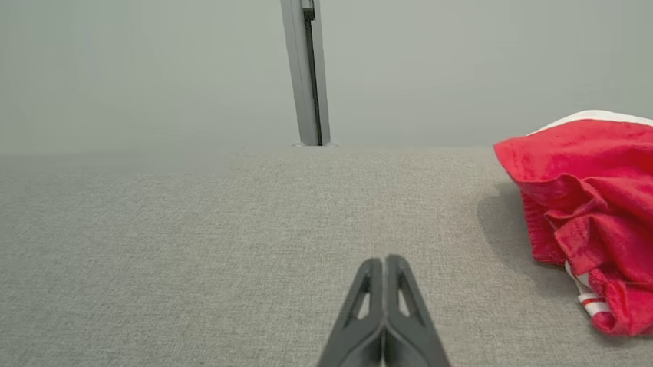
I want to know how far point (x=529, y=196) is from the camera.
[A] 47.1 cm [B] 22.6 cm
[B] 22.6 cm
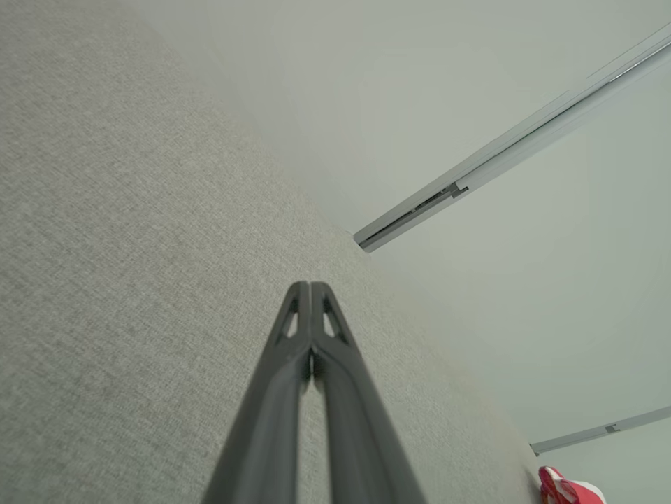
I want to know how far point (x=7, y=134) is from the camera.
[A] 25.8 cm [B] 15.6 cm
[B] 15.6 cm
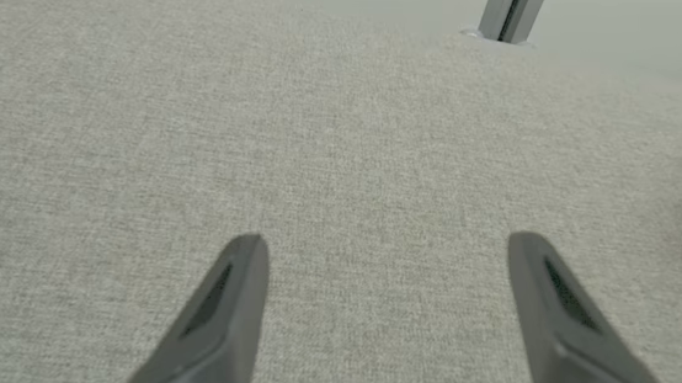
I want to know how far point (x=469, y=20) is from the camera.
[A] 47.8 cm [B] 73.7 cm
[B] 73.7 cm
